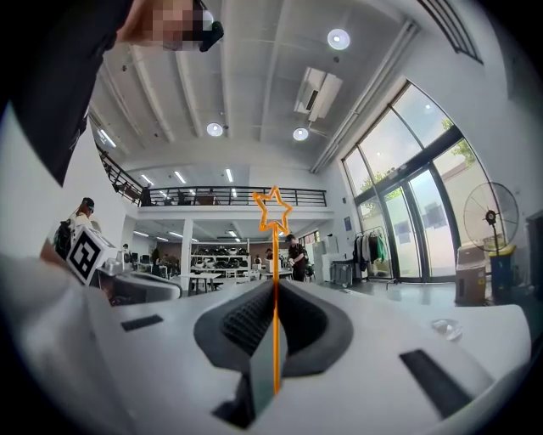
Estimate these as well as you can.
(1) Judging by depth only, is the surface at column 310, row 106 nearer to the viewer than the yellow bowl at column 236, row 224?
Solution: This photo doesn't show any yellow bowl.
(2) Say whether the surface at column 214, row 169 sits closer to the lens than the orange star stick at column 274, row 211 does.
Solution: No
